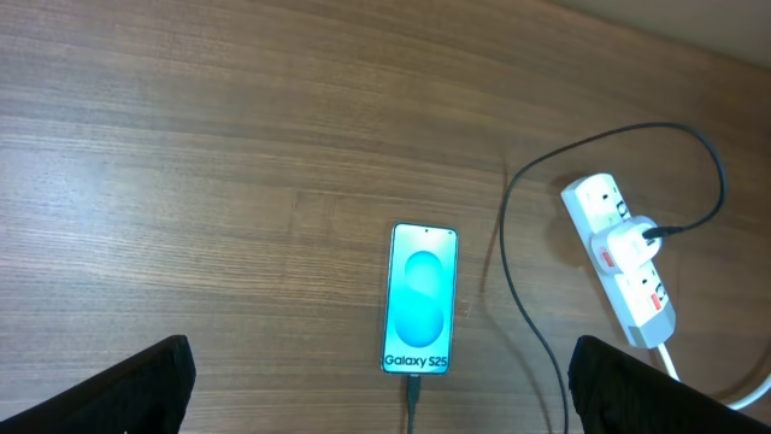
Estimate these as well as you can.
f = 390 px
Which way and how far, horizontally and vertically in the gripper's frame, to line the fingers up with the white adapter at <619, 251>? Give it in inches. 9.6 to the right; 5.4 down
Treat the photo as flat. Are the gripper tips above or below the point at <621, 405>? above
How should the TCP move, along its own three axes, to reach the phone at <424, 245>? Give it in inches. 1.5 to the right; 5.0 down; 10.8 forward
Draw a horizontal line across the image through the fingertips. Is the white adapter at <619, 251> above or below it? above
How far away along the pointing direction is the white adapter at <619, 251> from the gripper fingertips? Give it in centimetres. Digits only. 27.9
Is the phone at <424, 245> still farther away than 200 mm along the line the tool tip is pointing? yes
